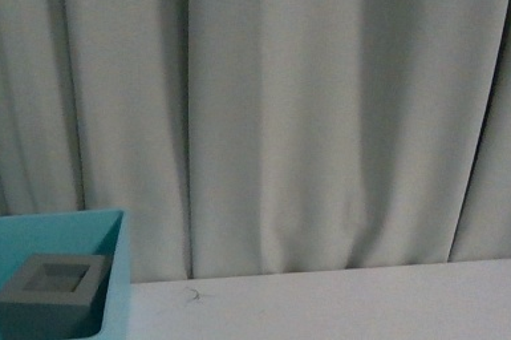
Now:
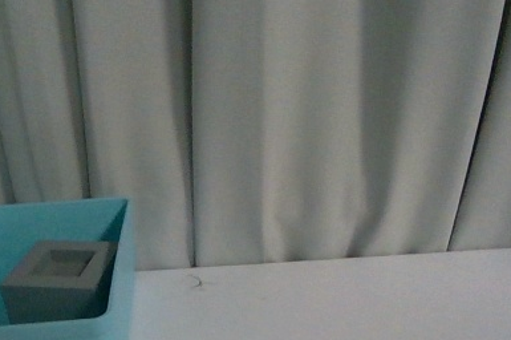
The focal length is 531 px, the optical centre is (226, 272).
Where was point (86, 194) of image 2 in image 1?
[81, 204]
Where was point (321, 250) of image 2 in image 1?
[321, 261]
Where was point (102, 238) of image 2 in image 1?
[97, 251]
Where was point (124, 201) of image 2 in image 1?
[119, 212]
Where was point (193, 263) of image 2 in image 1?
[189, 275]
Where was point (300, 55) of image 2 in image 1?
[299, 64]
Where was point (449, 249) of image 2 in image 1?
[450, 259]
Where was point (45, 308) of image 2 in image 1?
[39, 325]
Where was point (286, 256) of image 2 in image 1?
[284, 268]
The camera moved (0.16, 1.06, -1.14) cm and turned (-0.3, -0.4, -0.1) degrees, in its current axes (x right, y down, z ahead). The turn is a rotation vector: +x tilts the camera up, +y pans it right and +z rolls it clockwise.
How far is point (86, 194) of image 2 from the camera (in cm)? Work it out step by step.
In image 1: (81, 204)
Lens distortion: small
Without the rotation = (81, 204) rotated by (0.3, 0.4, 0.1) degrees = (85, 201)
Parallax in y = 201 - 194 = 7 px, too small to triangulate
Depth ≈ 60.7 cm
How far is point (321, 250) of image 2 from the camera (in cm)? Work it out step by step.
In image 1: (321, 261)
Lens distortion: small
Without the rotation = (321, 261) rotated by (0.3, 0.4, 0.1) degrees = (325, 258)
Parallax in y = 258 - 250 = 8 px, too small to triangulate
Depth ≈ 66.6 cm
